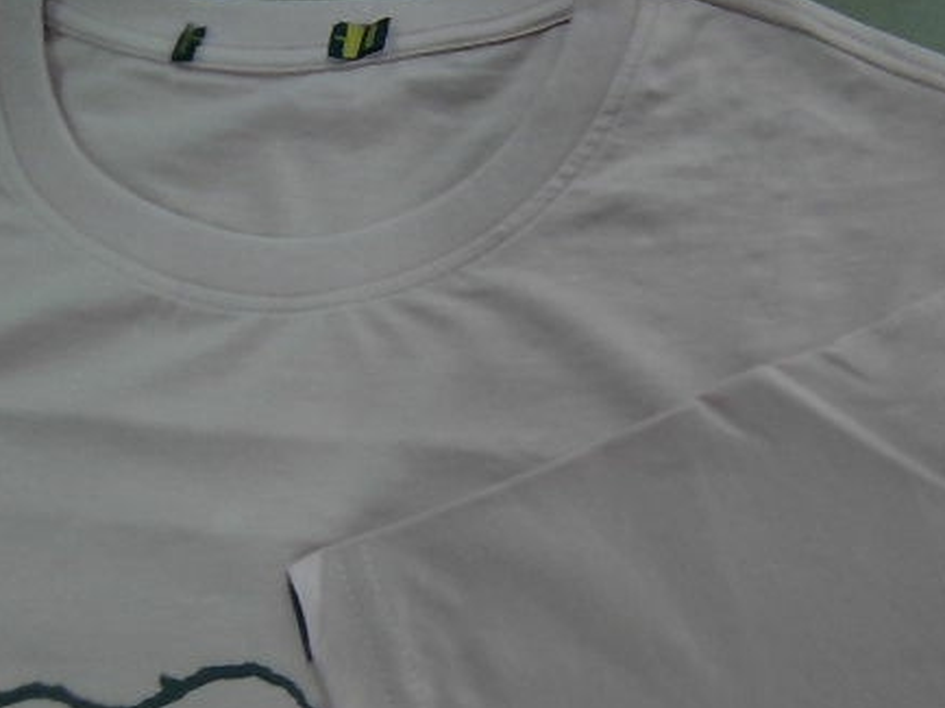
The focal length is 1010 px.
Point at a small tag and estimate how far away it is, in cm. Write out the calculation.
Position in the image: (353, 42)
Endpoints: (330, 42), (384, 37)
Apparent span = √((384 − 330)² + (42 − 37)²) = 54 px
Real span ≈ 1.5 cm
Depth = focal length × real span ÷ apparent span = 1010 × 1.5 ÷ 54 = 28.1 cm
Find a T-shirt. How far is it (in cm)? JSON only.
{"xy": [532, 425], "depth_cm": 23.0}
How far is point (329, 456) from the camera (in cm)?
23.5
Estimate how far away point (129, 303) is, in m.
0.257
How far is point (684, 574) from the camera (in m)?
0.213
